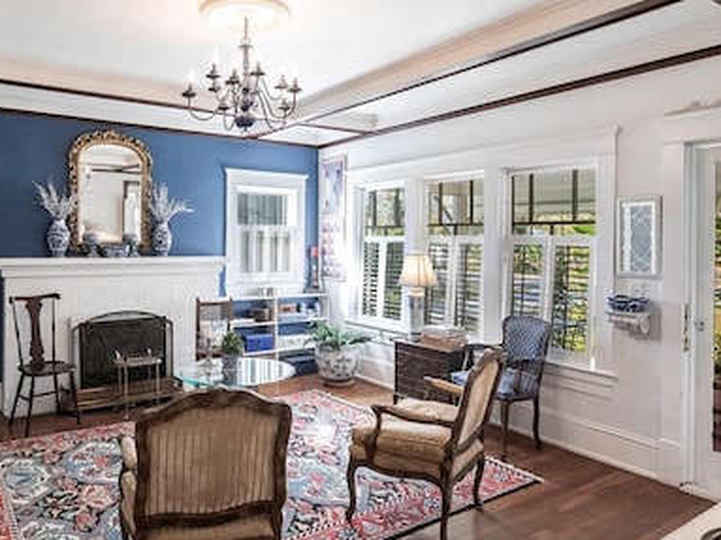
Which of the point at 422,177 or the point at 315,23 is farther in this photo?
the point at 422,177

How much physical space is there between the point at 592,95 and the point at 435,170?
1485 mm

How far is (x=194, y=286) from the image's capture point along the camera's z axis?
545 cm

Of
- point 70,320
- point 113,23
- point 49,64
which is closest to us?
point 113,23

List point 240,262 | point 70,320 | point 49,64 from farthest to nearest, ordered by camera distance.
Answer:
1. point 240,262
2. point 70,320
3. point 49,64

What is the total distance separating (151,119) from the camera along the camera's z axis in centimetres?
511

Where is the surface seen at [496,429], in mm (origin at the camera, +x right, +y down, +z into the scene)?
(1041, 1258, 4716)

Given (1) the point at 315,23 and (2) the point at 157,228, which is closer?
(1) the point at 315,23

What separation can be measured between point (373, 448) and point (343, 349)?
9.13 ft

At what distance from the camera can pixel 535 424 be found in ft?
14.2

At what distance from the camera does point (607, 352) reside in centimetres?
416

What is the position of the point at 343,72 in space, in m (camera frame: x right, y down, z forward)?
(-0.14, -1.52, 4.22)

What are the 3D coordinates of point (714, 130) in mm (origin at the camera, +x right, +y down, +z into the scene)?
(2050, -833, 3545)

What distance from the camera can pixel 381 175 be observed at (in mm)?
5807

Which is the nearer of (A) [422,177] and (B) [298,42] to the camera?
(B) [298,42]

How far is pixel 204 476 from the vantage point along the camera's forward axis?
2153 mm

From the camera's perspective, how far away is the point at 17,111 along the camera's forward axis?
14.8 ft

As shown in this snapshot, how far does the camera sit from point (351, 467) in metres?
3.14

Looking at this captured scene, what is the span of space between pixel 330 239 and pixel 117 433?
10.6 ft

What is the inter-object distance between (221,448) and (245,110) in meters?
1.75

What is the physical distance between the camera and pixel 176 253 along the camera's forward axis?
5541 mm

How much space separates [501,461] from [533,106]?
2.64 m

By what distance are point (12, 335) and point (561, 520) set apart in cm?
423
